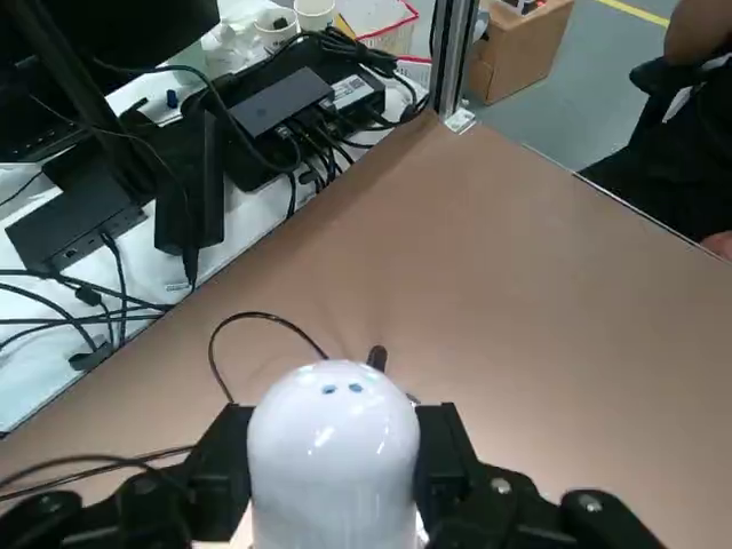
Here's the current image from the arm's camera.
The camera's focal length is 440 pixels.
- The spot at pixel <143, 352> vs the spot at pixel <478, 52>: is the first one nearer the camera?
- Yes
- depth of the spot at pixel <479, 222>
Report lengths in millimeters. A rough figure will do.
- 579 mm
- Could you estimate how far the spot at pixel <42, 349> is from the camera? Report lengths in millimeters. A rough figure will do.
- 510 mm
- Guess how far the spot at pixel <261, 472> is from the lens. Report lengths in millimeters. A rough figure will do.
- 112 mm
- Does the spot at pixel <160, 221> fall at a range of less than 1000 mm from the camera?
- Yes
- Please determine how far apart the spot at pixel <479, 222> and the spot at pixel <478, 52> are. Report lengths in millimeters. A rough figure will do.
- 1401 mm
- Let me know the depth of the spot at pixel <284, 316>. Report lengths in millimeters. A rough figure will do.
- 519 mm
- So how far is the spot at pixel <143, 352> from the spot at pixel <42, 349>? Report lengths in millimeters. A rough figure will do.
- 124 mm
